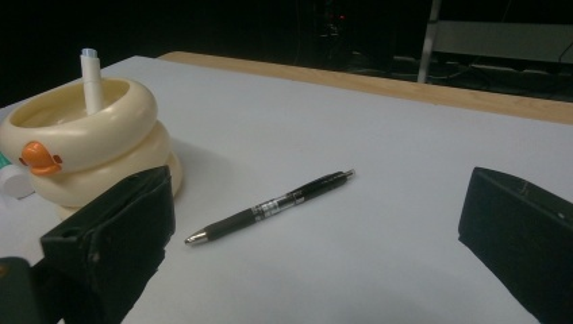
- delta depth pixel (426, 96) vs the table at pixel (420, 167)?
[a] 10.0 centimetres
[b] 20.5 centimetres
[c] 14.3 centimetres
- c
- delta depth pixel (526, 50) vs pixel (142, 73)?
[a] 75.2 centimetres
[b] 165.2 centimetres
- a
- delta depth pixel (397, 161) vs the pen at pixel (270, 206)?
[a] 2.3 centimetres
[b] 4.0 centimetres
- b
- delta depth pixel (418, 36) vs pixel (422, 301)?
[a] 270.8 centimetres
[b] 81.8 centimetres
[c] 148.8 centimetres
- c
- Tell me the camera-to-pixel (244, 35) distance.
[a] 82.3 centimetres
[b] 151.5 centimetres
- b
